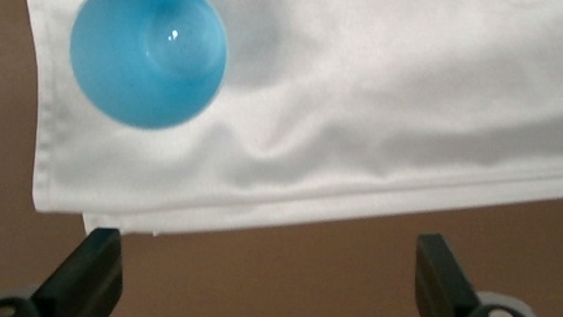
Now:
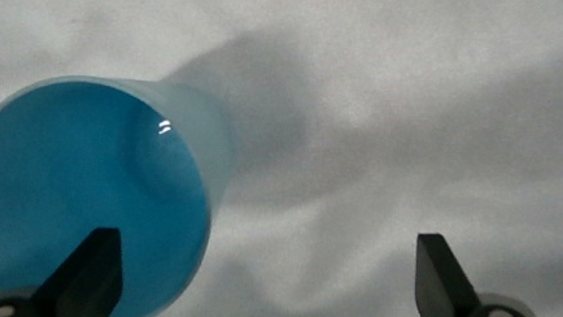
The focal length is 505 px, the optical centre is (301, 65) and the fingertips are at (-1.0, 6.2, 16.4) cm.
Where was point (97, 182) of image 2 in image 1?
[134, 56]
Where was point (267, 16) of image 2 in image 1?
out of view
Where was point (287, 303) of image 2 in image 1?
[255, 151]
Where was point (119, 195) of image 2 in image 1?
[146, 68]
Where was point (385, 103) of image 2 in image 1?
[335, 23]
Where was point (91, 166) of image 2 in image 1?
[131, 44]
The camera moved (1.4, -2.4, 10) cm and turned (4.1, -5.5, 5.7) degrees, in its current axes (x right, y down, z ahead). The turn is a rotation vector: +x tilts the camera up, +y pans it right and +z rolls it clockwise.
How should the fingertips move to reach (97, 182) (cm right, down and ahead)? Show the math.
In image 1: (134, 56)
Lens distortion: small
Without the rotation = (134, 56) rotated by (-4.1, 5.5, -5.7) degrees = (188, 106)
Shift in x = 188 - 97 = 91 px
Pixels from centre = 188 - 301 = -113 px
Depth = (focal length × move right - pixels from centre × move ahead) / shift = (505 × 1.4 - (-113) × 10) / 91 = (707 - (-1130)) / 91 = 1837 / 91 = 20.2 cm
Right of the camera = (x - centre x) × depth / focal length = (97 - 301) × 20.2 / 505 = -8.2 cm
Down from the camera = (y - centre y) × depth / focal length = (182 - 65) × 20.2 / 505 = 4.7 cm
From the fingertips = (right, down, depth) - fingertips = (-8.2, 4.7, 20.2) - (-1.0, 6.2, 16.4) = (-7.2, -1.5, 3.8) cm
Between the fingers? no
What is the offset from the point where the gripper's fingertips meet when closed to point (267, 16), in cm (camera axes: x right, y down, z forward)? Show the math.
In image 1: out of view, so can't triangulate
Depth by eye ≈ 21.7 cm
Right of the camera = (x - centre x) × depth / focal length = (267 - 301) × 21.7 / 505 = -1.5 cm
Down from the camera = (y - centre y) × depth / focal length = (16 - 65) × 21.7 / 505 = -2.1 cm
From the fingertips = (right, down, depth) - fingertips = (-1.5, -2.1, 21.7) - (-1.0, 6.2, 16.4) = (-0.5, -8.3, 5.3) cm
Between the fingers? no
